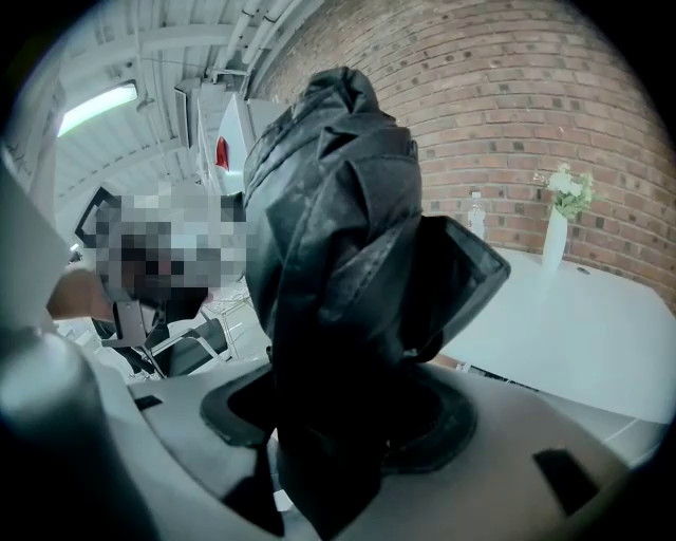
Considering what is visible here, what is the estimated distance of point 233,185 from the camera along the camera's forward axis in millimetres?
648

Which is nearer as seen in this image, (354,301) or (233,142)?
(354,301)

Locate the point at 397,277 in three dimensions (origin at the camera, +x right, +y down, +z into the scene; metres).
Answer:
(0.028, 0.002, 0.073)

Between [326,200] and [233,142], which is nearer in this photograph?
[326,200]

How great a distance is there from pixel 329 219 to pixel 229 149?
816mm

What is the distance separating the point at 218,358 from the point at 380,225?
1.076 meters

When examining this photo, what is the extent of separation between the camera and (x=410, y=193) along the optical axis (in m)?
0.072

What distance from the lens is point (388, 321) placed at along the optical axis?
0.075 m

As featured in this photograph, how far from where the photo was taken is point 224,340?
0.798m

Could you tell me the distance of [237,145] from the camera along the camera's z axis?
457 millimetres

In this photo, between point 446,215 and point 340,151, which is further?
point 446,215

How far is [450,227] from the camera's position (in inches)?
2.87

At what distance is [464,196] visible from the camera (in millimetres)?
531

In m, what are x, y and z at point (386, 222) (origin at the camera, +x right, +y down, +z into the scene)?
(0.021, -0.023, 0.069)

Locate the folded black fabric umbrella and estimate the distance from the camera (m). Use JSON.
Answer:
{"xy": [339, 222], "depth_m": 0.063}

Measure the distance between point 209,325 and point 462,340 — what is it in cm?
139.2

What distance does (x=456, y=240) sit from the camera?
0.070 m

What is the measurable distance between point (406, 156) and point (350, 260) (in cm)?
6.2
